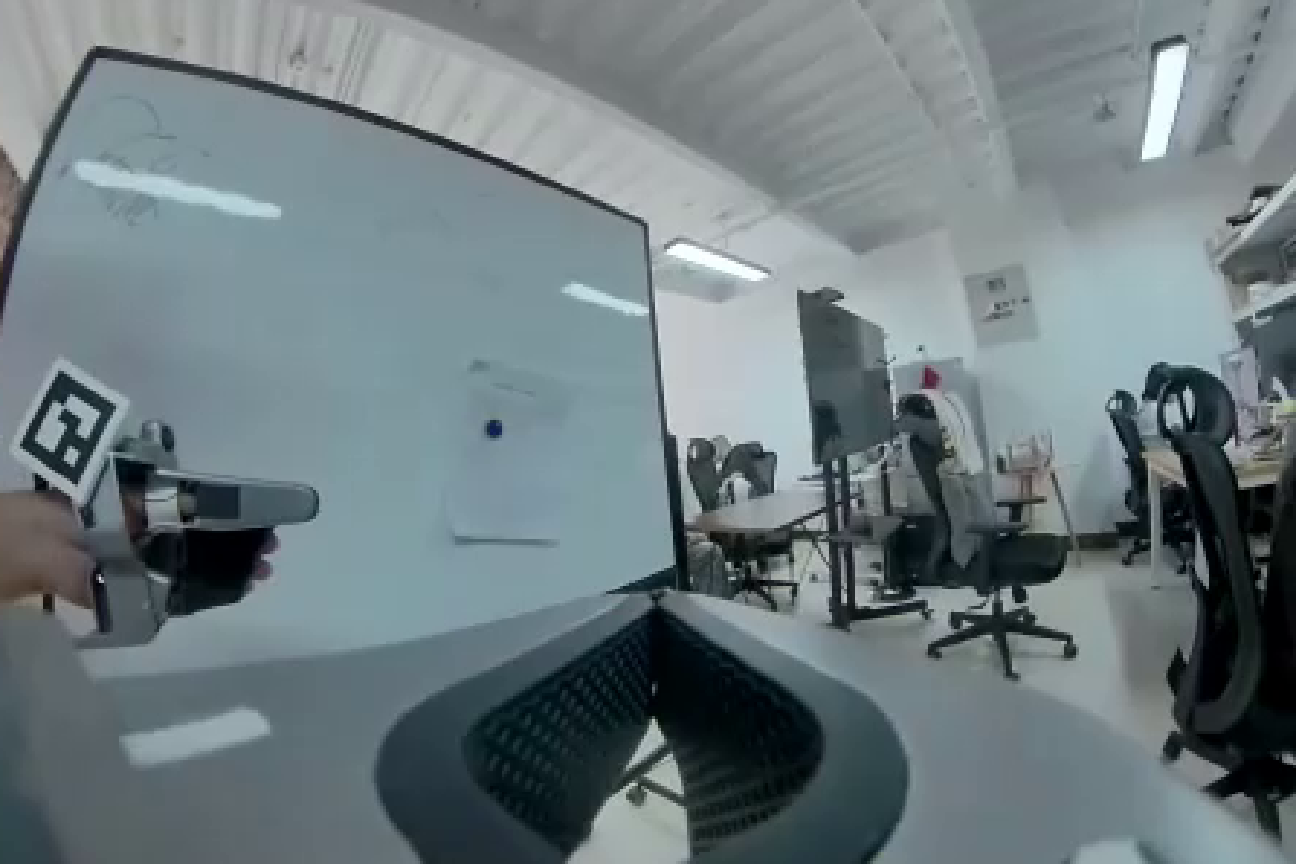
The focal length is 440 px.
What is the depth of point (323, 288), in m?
0.55
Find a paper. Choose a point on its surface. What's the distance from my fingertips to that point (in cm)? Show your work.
Where the fingertips would meet: at (629, 585), depth ≈ 10.7 cm
Paper: at (508, 494), depth ≈ 72.7 cm
Forward = object depth − fingertip depth = 72.7 − 10.7 = 62.0 cm
Right of the fingertips ≈ -24.9 cm
Down from the fingertips ≈ 14.6 cm
Straight-line distance = √(forward² + right² + down²) = √(62.0² + (-24.9)² + 14.6²) = 68.4 cm
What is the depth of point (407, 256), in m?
0.66
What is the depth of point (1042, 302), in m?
2.49
